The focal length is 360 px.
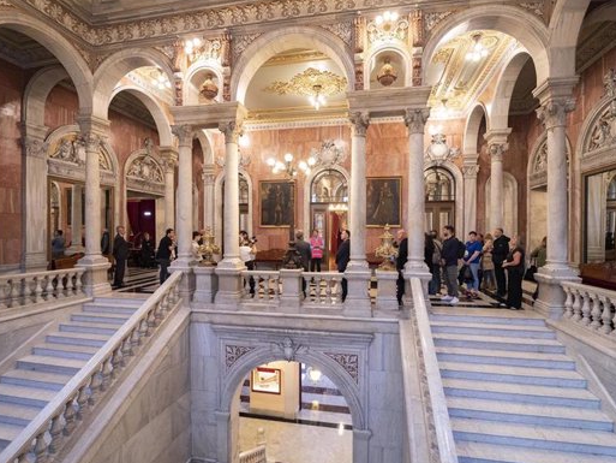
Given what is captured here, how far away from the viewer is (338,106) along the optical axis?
1237 cm

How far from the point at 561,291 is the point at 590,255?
4449 mm

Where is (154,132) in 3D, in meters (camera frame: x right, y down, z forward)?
(-5.55, -3.58, 13.34)

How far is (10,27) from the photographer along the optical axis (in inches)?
262

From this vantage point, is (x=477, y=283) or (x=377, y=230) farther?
(x=377, y=230)

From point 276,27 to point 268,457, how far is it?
32.2ft

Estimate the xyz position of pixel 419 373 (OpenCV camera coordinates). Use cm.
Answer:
(137, 174, 438)

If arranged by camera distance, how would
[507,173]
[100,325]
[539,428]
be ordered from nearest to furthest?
[539,428] → [100,325] → [507,173]

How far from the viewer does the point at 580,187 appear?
8322 millimetres

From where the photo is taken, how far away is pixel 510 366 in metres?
4.68

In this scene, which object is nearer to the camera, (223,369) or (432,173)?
(223,369)

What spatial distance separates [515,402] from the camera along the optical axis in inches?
164

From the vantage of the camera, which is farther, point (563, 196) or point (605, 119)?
point (605, 119)

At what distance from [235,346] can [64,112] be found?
8.20 meters

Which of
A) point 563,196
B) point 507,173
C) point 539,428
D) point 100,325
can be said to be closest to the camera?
point 539,428

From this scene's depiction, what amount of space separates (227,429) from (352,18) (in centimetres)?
778

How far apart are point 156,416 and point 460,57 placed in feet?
32.3

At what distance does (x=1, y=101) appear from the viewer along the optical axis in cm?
866

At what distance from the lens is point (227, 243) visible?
7.25 metres

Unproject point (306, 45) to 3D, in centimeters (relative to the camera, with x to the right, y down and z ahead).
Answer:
(-1, -370, 715)

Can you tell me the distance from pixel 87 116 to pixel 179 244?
11.4 ft

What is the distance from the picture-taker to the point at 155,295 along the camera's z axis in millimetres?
6353

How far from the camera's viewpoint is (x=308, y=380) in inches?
552
